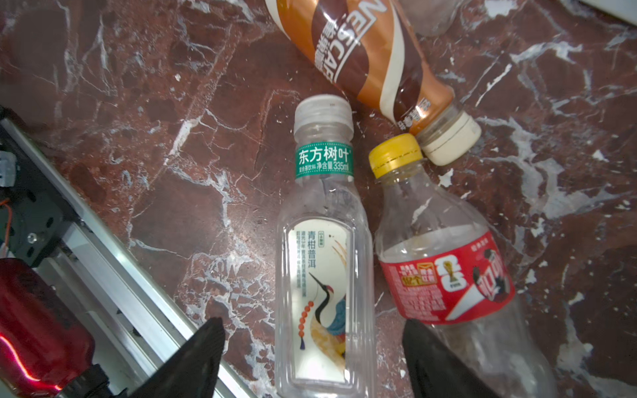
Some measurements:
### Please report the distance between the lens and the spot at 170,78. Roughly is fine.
It's 21 cm away.

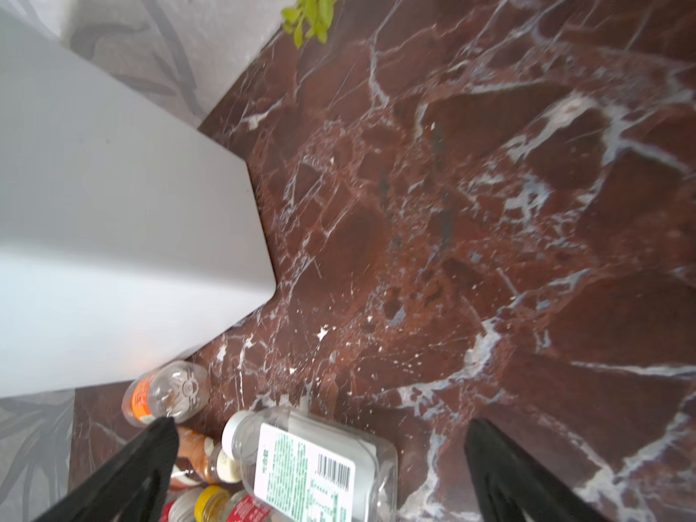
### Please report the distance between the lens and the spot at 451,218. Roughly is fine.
It's 23 cm away.

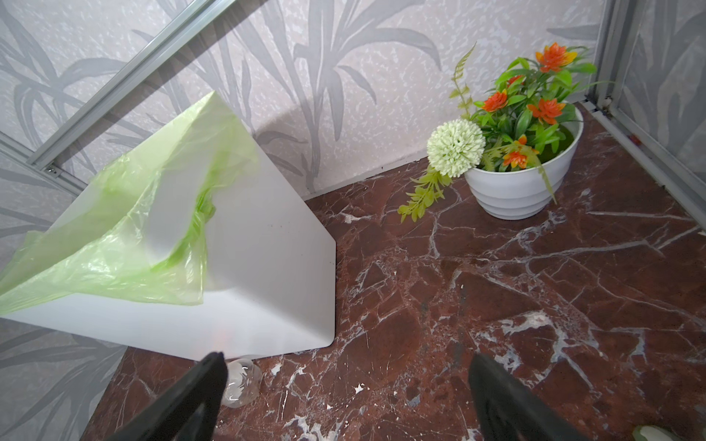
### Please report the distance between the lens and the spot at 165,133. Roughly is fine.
It's 35 cm away.

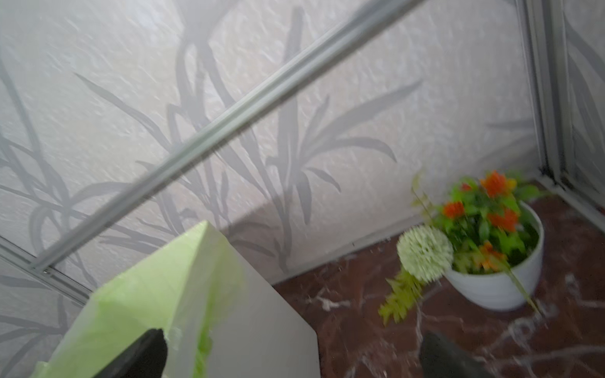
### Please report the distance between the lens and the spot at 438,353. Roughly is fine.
It's 8 cm away.

